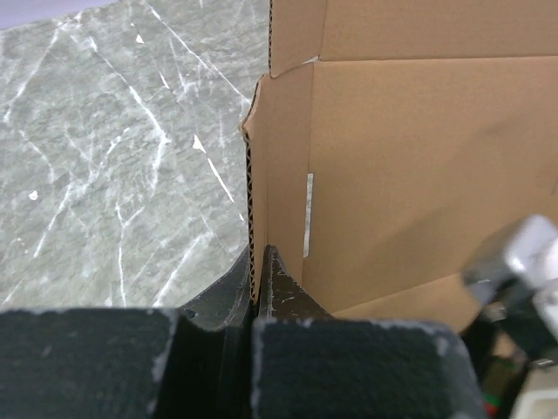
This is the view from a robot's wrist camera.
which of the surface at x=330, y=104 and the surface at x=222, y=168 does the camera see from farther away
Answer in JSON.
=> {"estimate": "surface at x=222, y=168"}
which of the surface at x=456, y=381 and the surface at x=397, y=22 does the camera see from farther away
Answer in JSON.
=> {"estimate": "surface at x=397, y=22"}
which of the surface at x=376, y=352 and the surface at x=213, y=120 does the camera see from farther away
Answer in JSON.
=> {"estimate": "surface at x=213, y=120"}
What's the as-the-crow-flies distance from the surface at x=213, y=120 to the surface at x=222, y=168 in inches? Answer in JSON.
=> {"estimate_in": 2.7}
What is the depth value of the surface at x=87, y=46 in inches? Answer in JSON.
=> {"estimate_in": 17.6}
